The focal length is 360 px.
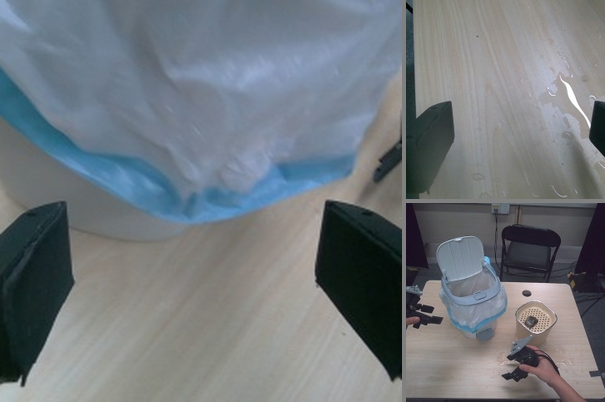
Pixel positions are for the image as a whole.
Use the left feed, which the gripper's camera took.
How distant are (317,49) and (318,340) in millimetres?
254

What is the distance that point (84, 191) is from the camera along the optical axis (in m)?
0.235

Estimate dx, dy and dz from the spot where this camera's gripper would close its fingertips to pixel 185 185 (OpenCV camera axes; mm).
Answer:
(-4, -15, 49)

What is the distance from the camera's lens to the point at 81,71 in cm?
11.5

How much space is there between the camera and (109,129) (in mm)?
138

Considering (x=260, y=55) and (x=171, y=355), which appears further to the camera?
(x=171, y=355)

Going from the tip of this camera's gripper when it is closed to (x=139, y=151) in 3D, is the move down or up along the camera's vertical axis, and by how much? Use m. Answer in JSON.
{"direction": "up", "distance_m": 0.029}

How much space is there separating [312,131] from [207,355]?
0.186 m

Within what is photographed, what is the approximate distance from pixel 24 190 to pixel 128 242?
0.092 metres

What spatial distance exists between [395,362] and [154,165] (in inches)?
4.42

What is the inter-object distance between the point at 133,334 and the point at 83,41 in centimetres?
21.9

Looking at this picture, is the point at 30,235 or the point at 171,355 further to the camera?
the point at 171,355

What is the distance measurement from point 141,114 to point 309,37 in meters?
0.061

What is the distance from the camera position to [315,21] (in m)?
0.117

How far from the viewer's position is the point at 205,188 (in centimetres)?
17.3

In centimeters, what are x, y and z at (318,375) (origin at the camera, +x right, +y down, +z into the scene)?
(9.1, 13.7, 29.6)

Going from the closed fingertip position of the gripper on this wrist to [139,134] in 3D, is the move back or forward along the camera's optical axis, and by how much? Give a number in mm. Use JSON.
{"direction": "forward", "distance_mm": 28}

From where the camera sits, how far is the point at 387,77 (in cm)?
15.8

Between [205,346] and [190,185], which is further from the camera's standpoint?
[205,346]

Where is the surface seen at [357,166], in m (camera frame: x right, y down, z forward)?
(0.166, -0.037, 0.411)

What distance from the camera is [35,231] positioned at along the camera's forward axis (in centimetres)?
7.5

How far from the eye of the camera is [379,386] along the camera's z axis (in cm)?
30.6

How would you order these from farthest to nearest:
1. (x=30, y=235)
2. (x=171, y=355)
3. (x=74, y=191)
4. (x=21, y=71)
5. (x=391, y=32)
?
(x=171, y=355), (x=74, y=191), (x=391, y=32), (x=21, y=71), (x=30, y=235)

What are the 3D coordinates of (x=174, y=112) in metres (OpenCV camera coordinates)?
(-0.010, -0.032, 0.131)

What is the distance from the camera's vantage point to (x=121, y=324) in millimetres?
269

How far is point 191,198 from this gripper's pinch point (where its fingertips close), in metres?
0.062

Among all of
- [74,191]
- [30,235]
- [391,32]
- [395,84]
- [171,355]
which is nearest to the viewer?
[30,235]
